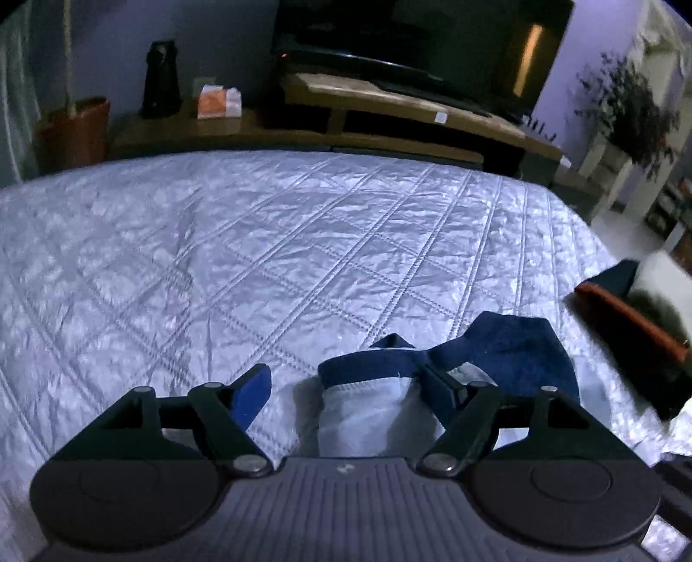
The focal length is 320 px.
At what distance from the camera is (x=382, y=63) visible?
0.796m

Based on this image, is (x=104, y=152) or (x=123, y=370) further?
(x=104, y=152)

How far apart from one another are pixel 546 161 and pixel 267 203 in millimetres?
1246

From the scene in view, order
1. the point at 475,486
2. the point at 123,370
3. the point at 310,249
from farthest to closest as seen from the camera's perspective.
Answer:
1. the point at 310,249
2. the point at 123,370
3. the point at 475,486

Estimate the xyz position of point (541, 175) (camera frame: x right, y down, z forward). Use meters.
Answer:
(0.817, -0.496, 1.093)

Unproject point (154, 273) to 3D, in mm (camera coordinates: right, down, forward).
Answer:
(-139, -16, 208)

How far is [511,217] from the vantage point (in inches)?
15.16

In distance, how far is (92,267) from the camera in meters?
0.197

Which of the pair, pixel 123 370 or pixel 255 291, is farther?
pixel 255 291

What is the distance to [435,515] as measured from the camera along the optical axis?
0.144 ft

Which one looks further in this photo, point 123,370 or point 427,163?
point 427,163

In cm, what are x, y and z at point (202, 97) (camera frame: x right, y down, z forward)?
(-39.6, -55.2, 71.9)

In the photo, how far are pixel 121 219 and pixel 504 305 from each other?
0.351 metres

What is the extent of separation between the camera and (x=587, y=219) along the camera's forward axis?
1445 millimetres

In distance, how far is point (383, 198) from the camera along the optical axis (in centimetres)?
33.4

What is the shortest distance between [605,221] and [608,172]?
0.593m

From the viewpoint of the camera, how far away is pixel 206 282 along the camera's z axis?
21.3 centimetres

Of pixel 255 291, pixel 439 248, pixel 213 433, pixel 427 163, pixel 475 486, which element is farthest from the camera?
pixel 427 163

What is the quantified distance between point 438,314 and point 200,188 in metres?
0.248

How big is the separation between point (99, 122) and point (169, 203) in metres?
0.673

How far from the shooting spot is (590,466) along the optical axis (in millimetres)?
46

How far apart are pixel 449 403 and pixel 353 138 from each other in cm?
80.9

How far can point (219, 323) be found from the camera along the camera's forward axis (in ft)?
0.633
